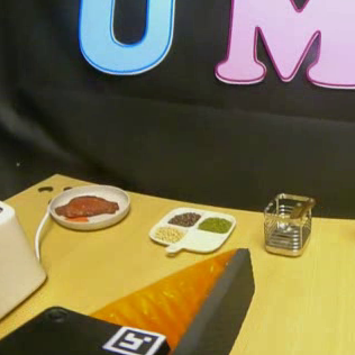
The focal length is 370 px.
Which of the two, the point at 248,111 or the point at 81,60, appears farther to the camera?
the point at 81,60

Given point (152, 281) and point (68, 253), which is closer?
point (152, 281)

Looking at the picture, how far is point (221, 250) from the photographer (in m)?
0.708

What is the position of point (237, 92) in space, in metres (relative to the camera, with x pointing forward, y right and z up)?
(0.806, 0.132, 0.218)

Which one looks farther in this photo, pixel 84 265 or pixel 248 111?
pixel 248 111

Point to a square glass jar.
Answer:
[289, 224]

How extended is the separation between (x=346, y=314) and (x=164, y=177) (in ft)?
2.023

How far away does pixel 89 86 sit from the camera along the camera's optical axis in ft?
3.185

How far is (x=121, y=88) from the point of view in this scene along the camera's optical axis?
3.052 feet

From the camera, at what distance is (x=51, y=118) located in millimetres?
1081

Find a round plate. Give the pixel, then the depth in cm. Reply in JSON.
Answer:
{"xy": [115, 197], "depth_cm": 94.8}

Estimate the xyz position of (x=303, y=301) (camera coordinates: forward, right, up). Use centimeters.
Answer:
(53.2, 17.2, -23.0)

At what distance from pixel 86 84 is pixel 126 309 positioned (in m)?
0.944

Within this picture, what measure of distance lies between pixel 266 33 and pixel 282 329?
0.656 meters

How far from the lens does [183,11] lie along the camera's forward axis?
77.9 cm

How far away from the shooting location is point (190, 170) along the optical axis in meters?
0.944

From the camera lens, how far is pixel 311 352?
0.431 meters

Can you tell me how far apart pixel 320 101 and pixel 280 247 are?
0.372 metres

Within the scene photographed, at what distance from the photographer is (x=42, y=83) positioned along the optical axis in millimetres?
1046

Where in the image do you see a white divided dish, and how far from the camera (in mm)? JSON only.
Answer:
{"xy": [193, 230], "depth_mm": 770}
